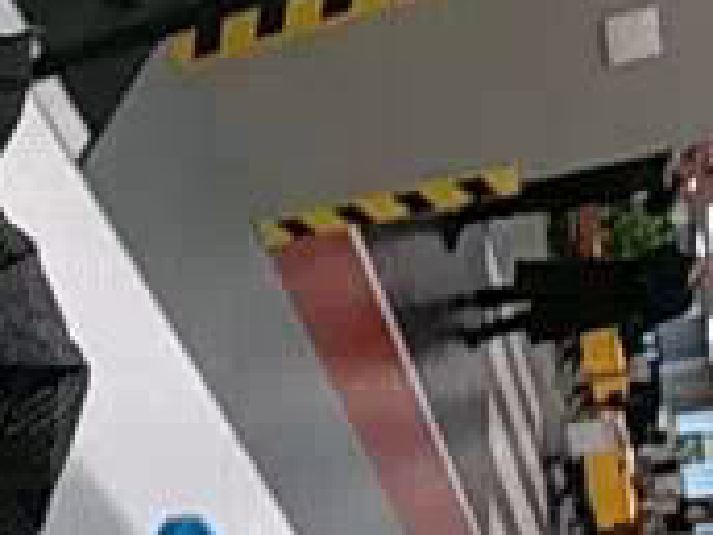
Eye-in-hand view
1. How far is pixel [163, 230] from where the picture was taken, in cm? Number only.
223.4
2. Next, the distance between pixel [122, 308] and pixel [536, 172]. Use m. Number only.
2.142
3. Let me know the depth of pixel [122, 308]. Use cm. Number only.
53.3
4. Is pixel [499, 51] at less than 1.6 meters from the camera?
no
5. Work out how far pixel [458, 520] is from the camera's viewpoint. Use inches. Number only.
186.0
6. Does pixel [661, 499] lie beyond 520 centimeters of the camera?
yes
